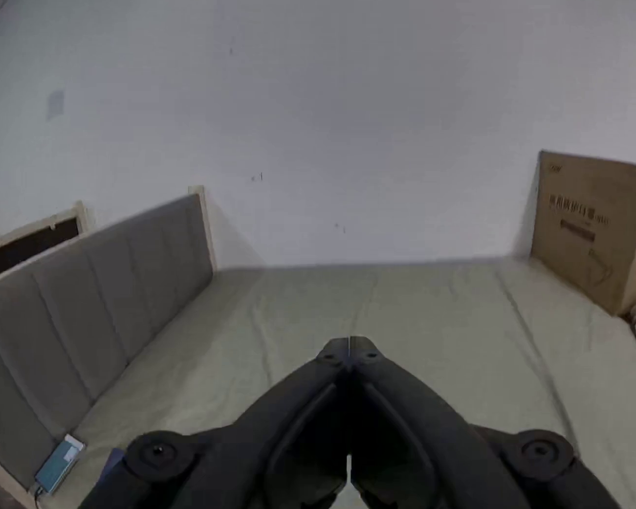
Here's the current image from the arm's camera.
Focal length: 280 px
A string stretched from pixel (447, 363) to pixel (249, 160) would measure 99.5 cm.
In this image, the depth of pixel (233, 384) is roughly 59.0 cm.
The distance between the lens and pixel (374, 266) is 113.5 cm.
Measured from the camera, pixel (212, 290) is 104.1 cm away.
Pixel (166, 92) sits 98.8 cm from the camera.
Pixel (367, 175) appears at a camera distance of 104.5 cm.
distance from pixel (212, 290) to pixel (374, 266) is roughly 65.9 cm
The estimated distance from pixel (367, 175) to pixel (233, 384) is 85.5 cm.
